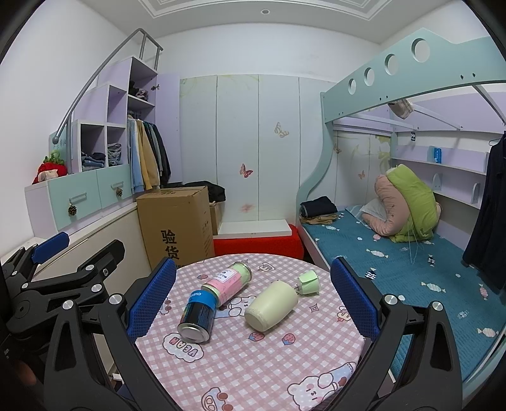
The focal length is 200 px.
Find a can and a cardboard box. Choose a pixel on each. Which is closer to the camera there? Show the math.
Can: pixel (195, 324), depth ≈ 30.0 cm
Cardboard box: pixel (217, 207), depth ≈ 168.8 cm
Depths: 30.0 < 168.8
Closer to the camera: can
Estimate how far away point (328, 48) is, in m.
1.50
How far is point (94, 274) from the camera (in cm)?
8.5
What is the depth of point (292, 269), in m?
0.58
